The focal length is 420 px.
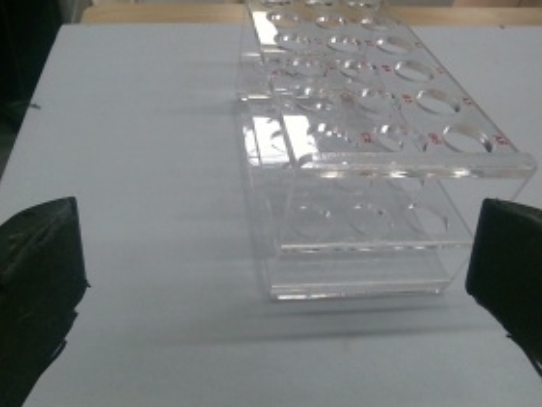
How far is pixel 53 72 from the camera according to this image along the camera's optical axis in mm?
284

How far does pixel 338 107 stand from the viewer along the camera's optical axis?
6.38 inches

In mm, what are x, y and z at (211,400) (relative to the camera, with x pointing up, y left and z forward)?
(-69, 21, 143)

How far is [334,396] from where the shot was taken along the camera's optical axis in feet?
0.50

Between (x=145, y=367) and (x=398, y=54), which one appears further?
(x=398, y=54)

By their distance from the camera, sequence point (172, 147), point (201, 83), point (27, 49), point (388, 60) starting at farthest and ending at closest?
1. point (27, 49)
2. point (201, 83)
3. point (172, 147)
4. point (388, 60)

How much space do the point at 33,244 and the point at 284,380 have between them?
4.38 inches

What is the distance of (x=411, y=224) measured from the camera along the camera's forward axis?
17.0cm

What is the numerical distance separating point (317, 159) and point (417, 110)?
5.1 cm

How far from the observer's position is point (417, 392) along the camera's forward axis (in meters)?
0.16

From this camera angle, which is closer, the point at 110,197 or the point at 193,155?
the point at 110,197

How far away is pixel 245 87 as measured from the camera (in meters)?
0.28

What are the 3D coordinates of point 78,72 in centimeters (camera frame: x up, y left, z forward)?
(9.4, 13.8, 28.7)

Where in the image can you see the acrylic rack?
[361, 130]

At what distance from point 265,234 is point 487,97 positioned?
220 millimetres

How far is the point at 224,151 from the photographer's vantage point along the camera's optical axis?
0.24 meters

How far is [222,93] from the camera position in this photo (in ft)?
0.94
